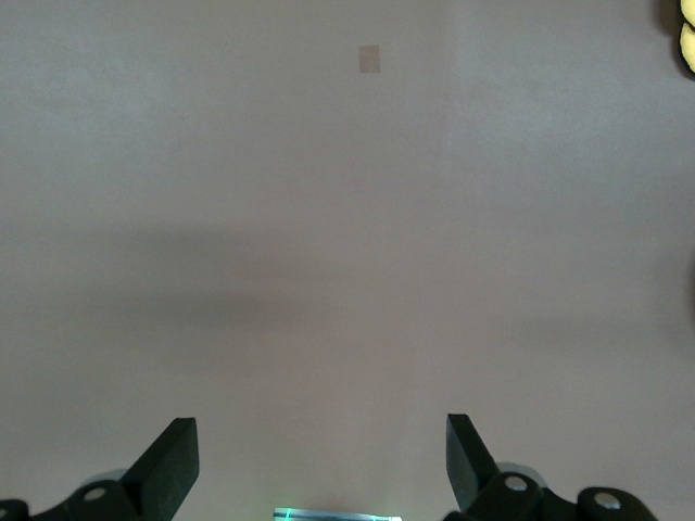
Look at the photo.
- Find the distance between point (577, 34) and the camera.
- approx. 47.5 cm
- Give me the direct distance from point (420, 444) to point (678, 156).
- approx. 49.9 cm
- distance camera point (468, 344)
- approx. 56.6 cm
